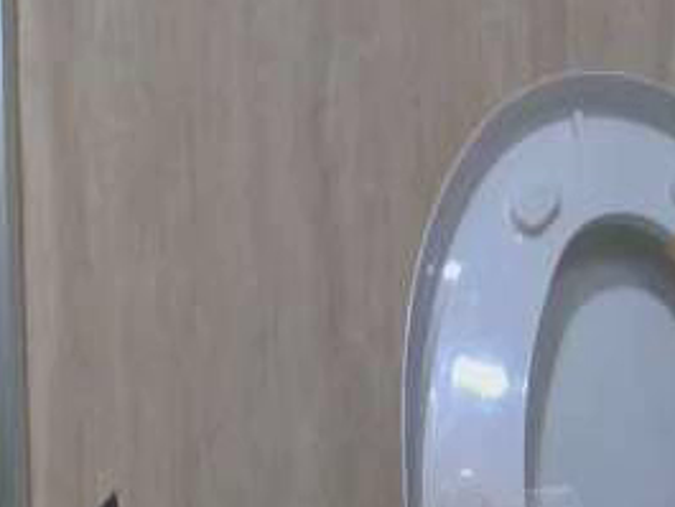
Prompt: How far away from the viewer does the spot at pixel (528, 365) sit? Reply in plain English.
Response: The spot at pixel (528, 365) is at a depth of 669 millimetres.

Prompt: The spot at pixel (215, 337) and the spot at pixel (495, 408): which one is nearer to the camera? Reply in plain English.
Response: Comparing the spot at pixel (215, 337) with the spot at pixel (495, 408), the nearer to the camera is the spot at pixel (495, 408).

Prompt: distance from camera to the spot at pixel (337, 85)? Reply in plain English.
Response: The spot at pixel (337, 85) sits 1001 millimetres from the camera.

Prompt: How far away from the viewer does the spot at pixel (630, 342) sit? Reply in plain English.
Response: Relative to the camera, the spot at pixel (630, 342) sits at a depth of 722 millimetres.

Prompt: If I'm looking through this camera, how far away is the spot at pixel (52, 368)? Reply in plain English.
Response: The spot at pixel (52, 368) is at a depth of 977 millimetres.

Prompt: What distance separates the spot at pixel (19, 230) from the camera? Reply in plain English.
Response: The estimated depth of the spot at pixel (19, 230) from the camera is 975 millimetres.

